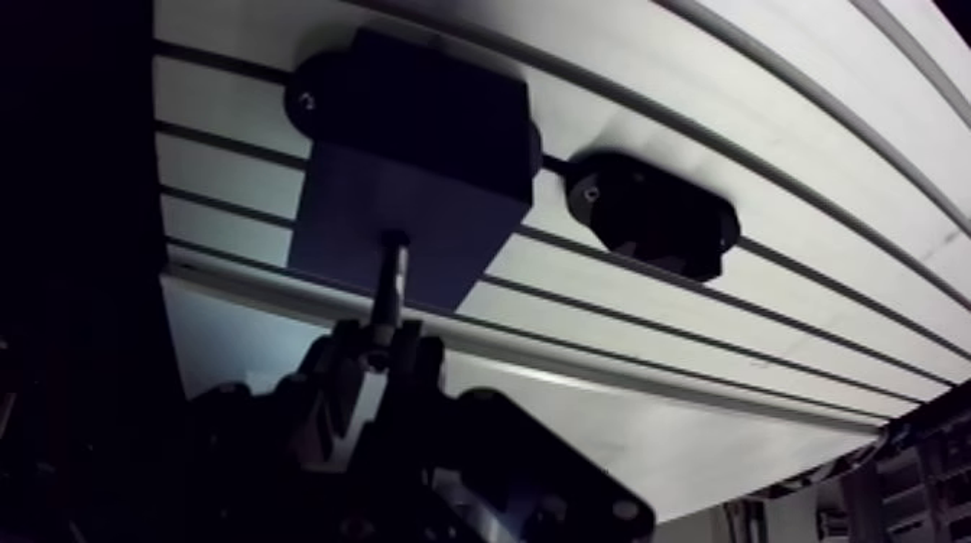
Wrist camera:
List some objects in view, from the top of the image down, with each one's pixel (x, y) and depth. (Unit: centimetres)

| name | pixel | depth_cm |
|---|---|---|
| black plastic part | [428, 145] | 17.8 |
| black plastic part | [642, 211] | 25.6 |

